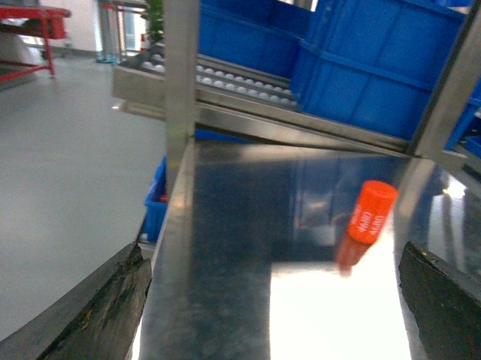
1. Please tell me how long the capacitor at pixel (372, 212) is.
3.7 in
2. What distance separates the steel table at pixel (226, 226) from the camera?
17.5 in
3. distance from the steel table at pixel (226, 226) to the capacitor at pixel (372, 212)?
8.1 in
